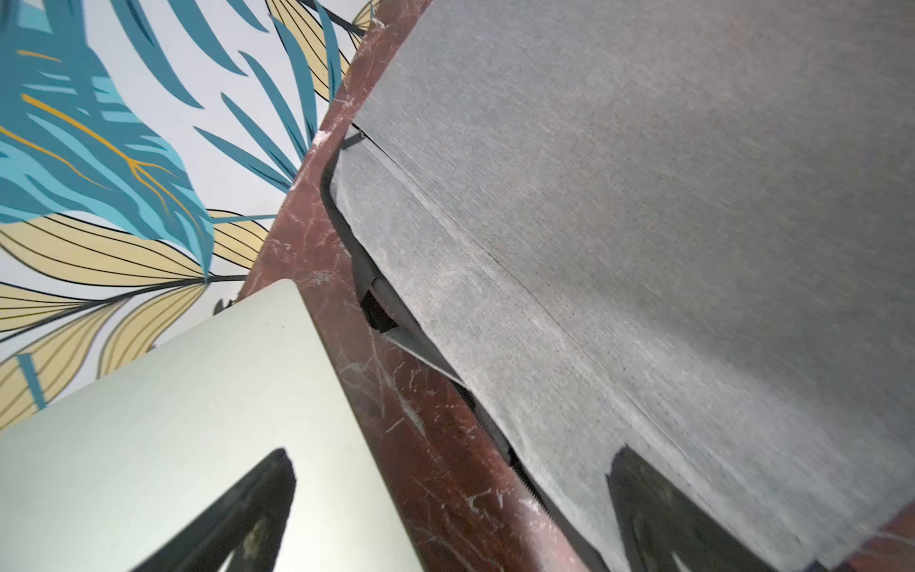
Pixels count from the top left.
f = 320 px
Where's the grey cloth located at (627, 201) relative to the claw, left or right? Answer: Right
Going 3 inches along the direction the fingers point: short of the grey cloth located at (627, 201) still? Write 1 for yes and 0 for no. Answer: 1
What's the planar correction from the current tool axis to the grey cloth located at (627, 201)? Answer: 3.9 inches to the right, 1.8 inches up
